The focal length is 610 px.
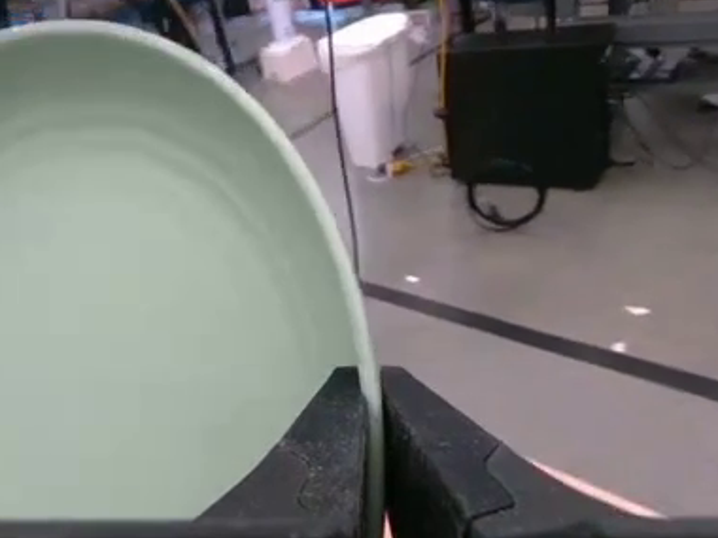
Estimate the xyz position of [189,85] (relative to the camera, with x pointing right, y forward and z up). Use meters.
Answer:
(-0.039, 0.139, 0.042)

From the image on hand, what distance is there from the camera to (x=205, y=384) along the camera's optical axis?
0.484ft

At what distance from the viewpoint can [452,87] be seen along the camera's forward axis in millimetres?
2408

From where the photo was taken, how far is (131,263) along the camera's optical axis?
15.5 centimetres

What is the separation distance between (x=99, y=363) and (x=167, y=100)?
70mm

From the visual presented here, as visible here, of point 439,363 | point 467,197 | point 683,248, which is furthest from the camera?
point 467,197

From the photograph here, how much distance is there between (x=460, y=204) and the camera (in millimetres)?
2664

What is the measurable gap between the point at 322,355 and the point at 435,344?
72.56 inches

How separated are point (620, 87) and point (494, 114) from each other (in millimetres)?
830

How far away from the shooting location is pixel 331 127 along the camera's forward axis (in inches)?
146.74

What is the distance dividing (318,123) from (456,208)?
59.30 inches

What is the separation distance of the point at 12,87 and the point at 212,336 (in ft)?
0.273

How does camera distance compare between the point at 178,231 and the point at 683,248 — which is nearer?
the point at 178,231

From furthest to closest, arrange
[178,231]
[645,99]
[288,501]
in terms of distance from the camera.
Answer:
[645,99] > [178,231] > [288,501]

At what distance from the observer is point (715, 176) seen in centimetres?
249.5

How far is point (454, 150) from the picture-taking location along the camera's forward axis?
2.569 metres

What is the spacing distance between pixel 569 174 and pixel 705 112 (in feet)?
3.323

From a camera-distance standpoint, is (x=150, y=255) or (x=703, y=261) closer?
(x=150, y=255)

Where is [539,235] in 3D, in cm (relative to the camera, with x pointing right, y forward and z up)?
(67.5, 236.9, 12.7)

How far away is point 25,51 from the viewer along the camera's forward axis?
0.483ft

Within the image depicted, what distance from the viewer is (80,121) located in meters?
0.155

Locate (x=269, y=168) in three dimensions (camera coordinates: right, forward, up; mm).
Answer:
(-20, 134, 22)

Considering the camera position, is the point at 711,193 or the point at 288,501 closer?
the point at 288,501
